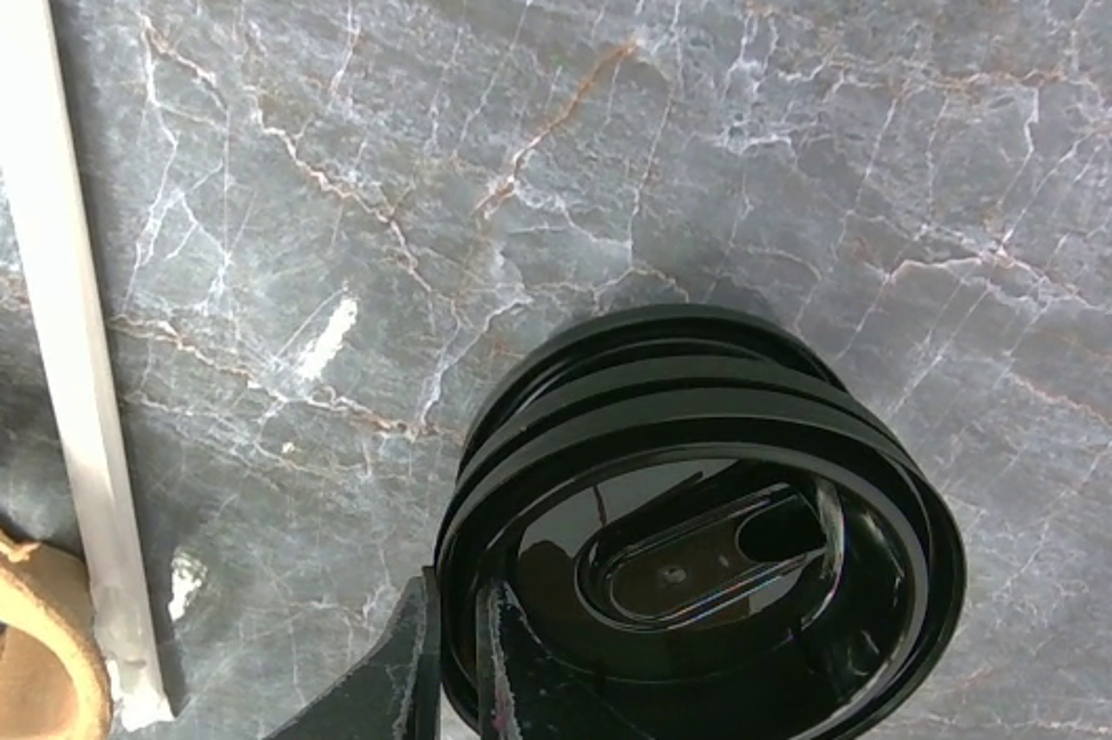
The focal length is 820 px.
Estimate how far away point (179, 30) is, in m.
0.152
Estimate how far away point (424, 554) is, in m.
0.217
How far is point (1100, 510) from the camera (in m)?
0.213
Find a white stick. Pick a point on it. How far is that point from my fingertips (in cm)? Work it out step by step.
Where the fingertips would meet: at (461, 601), depth ~ 14.9 cm
White stick: at (36, 158), depth ~ 15.6 cm
Ahead = object depth - fingertip depth = 15.6 - 14.9 = 0.7 cm
Right of the fingertips ~ -8.2 cm
Down from the fingertips ~ -8.4 cm
Distance = sqrt(ahead**2 + right**2 + down**2) = sqrt(0.7**2 + (-8.2)**2 + (-8.4)**2) = 11.8 cm
